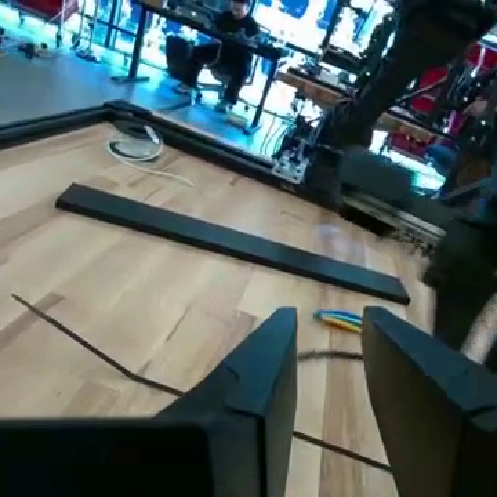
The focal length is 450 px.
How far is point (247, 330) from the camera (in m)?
0.374
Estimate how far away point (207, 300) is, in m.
0.391
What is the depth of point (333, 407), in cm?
32.8
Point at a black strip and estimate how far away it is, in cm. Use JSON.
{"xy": [82, 200], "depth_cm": 44.9}
